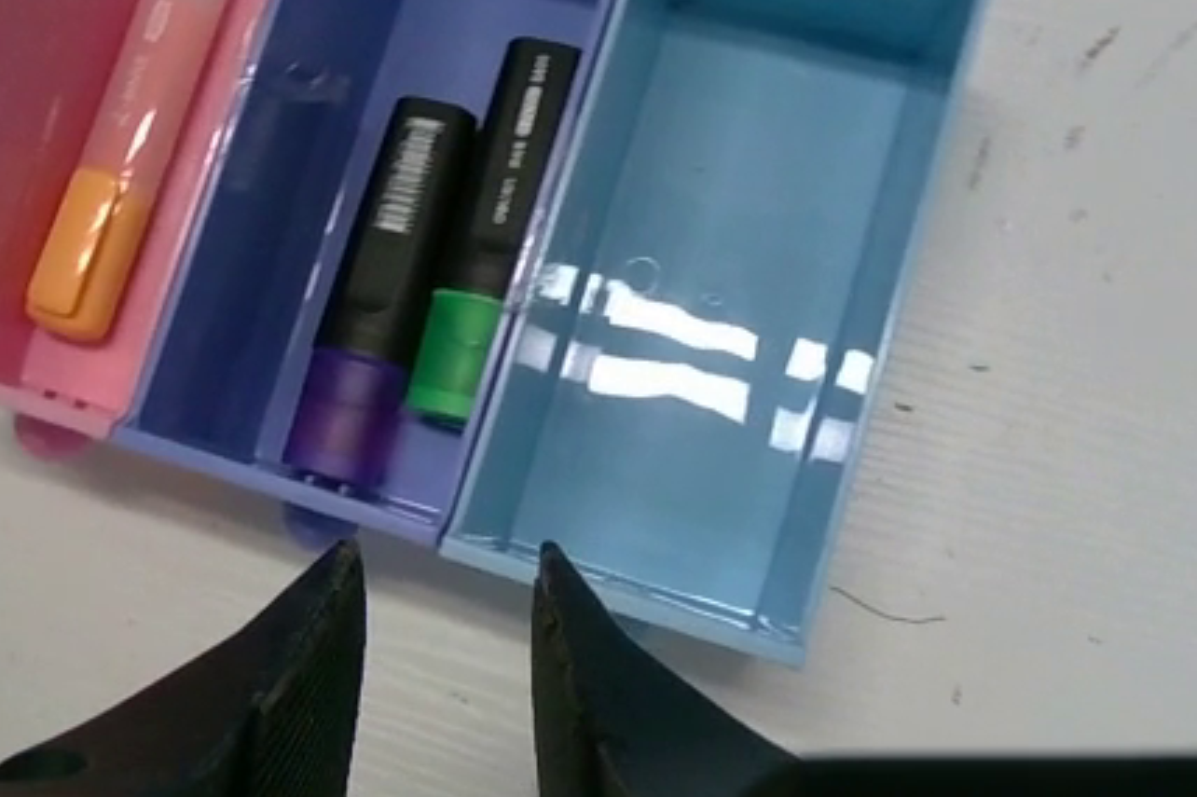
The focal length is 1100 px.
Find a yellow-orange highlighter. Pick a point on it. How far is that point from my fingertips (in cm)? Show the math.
Where the fingertips would meet: at (446, 566), depth ≈ 14.9 cm
Yellow-orange highlighter: at (104, 216), depth ≈ 29.8 cm
Forward = object depth - fingertip depth = 29.8 - 14.9 = 14.9 cm
Right of the fingertips ≈ -10.0 cm
Down from the fingertips ≈ -7.9 cm
Distance = √(forward² + right² + down²) = √(14.9² + (-10.0)² + (-7.9)²) = 19.6 cm
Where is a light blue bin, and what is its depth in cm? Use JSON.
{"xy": [700, 331], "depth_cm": 28.8}
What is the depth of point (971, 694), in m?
0.271
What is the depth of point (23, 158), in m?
0.288
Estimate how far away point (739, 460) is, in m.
0.283
